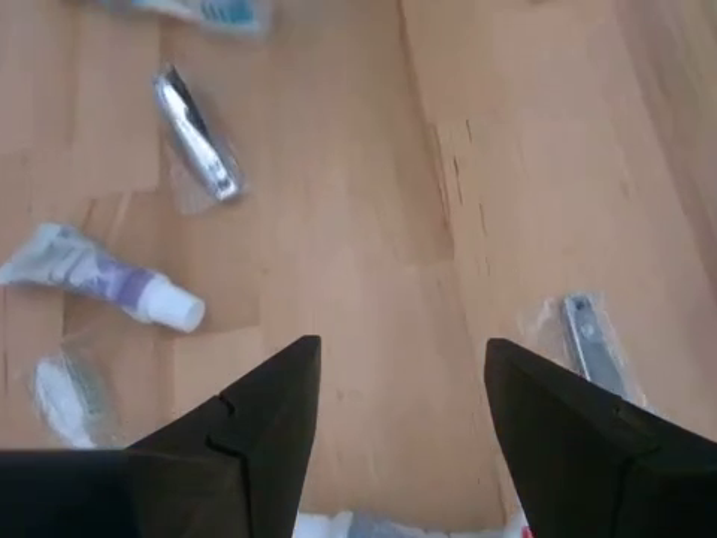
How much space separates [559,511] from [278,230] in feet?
0.595

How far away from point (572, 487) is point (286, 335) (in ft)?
0.522

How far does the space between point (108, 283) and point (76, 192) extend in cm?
7.2

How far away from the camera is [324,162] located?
0.243 metres

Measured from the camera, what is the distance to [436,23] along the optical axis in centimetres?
26.6

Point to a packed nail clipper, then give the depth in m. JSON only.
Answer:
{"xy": [587, 344], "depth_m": 0.200}

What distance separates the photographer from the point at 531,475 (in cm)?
8.3

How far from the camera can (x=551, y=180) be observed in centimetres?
23.2

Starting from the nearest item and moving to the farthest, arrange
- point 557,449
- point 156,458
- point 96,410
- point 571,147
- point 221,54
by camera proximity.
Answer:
point 156,458 < point 557,449 < point 96,410 < point 571,147 < point 221,54

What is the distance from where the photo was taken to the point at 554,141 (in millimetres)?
239

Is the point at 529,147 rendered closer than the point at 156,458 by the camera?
No

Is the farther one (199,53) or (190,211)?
(199,53)

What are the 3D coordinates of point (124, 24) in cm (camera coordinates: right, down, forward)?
(-13.3, -14.0, 27.9)

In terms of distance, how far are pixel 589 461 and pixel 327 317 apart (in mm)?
158

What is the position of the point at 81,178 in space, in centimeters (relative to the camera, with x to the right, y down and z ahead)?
(-14.1, -4.6, 24.8)

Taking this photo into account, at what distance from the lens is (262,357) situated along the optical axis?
213 millimetres

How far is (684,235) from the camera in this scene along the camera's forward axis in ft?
0.719

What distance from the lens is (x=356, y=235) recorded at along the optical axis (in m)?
0.229
